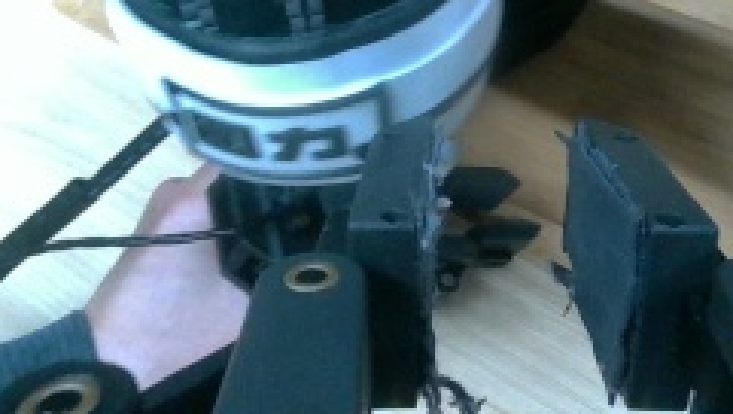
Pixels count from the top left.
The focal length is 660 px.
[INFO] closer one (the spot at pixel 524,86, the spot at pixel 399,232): the spot at pixel 399,232
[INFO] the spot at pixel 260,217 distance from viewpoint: 222 millimetres
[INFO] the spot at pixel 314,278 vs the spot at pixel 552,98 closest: the spot at pixel 314,278
